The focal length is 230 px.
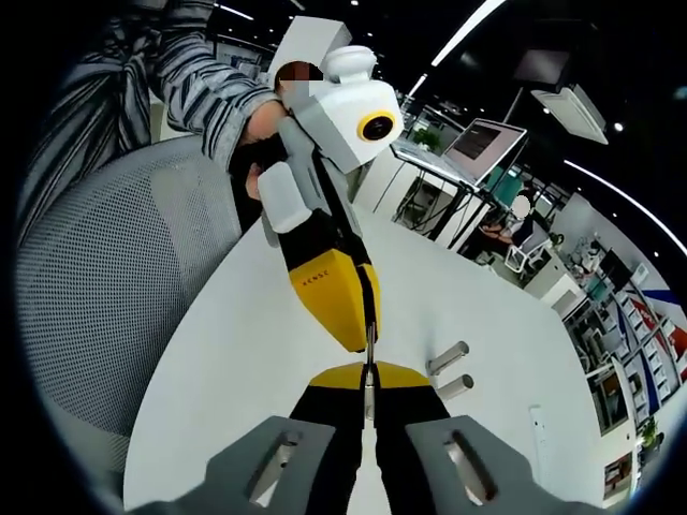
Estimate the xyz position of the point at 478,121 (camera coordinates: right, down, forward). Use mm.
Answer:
(460, -538, 654)

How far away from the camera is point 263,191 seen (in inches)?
4.01

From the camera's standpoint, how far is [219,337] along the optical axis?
0.639 ft

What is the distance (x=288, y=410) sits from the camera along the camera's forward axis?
0.570ft

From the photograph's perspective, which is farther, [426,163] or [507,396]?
[426,163]

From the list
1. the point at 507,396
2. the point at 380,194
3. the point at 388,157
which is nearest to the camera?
the point at 507,396

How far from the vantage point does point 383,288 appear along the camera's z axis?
0.362m

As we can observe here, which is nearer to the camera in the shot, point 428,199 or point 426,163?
point 426,163

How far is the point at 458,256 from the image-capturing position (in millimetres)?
588

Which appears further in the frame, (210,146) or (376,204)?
(376,204)

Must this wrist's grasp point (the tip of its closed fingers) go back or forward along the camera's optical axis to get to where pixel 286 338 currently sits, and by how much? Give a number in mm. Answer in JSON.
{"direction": "forward", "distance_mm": 106}

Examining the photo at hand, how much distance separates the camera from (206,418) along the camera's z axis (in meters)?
0.130

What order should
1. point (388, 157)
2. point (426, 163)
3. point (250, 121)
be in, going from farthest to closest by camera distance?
point (388, 157) → point (426, 163) → point (250, 121)

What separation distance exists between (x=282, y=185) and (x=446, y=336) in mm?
336

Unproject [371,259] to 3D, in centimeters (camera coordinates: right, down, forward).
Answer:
(2.6, -0.6, 40.5)

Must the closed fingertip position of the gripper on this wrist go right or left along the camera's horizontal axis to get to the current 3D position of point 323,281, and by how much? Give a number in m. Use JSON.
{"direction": "left", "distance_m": 0.019}

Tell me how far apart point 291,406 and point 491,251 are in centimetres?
237.5

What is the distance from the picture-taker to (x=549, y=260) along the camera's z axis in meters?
2.475

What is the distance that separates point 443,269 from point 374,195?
5.570 ft

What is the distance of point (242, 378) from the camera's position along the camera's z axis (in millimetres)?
177

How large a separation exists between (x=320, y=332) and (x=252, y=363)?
9.0cm

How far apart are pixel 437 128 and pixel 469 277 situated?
4.304 m

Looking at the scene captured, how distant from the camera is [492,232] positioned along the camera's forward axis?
2020 millimetres

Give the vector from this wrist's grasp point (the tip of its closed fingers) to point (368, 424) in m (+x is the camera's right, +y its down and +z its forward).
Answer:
(0.007, 0.104, 0.065)

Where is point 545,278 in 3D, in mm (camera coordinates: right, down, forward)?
(2662, 223, 2393)

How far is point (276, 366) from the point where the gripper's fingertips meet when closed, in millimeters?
124

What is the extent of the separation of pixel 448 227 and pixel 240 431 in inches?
84.88
